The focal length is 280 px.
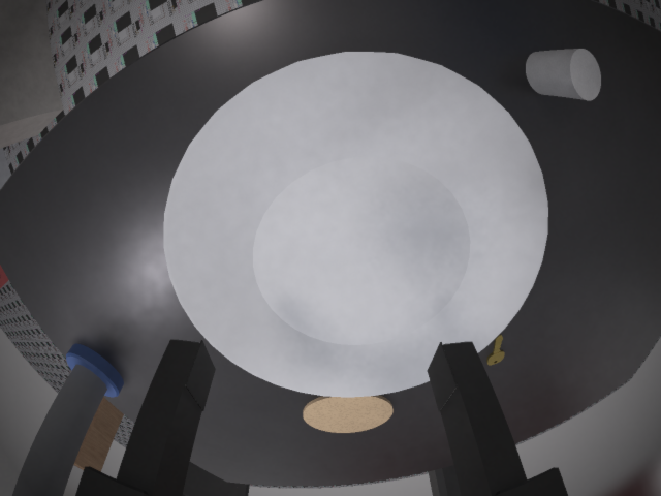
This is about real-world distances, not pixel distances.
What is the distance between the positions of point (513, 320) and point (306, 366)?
7.48 inches

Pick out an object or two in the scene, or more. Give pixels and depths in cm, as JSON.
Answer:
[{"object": "cylinder", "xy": [564, 73], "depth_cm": 8.6}, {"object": "plate", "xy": [354, 222], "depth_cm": 16.1}, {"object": "coaster", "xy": [347, 413], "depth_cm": 27.3}, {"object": "key", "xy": [497, 351], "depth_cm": 23.1}]

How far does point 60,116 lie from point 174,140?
1.416 meters

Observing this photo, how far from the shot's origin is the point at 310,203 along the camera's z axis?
15.4 centimetres

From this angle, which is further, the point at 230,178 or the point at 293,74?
the point at 230,178

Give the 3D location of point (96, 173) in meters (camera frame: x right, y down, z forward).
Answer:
(-0.162, -0.052, 0.142)

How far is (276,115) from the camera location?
0.392 ft

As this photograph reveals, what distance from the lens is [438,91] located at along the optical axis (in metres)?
0.111

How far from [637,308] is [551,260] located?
297mm

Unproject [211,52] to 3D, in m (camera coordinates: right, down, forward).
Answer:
(-0.063, -0.104, 0.114)

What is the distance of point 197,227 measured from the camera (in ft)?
0.486

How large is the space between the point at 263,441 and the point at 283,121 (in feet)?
1.331

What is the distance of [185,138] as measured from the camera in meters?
0.137

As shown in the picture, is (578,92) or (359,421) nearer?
(578,92)

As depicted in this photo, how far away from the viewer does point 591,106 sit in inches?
4.68

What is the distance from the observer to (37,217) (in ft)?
0.506

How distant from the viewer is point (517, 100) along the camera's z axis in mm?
125

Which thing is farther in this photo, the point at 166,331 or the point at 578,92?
the point at 166,331
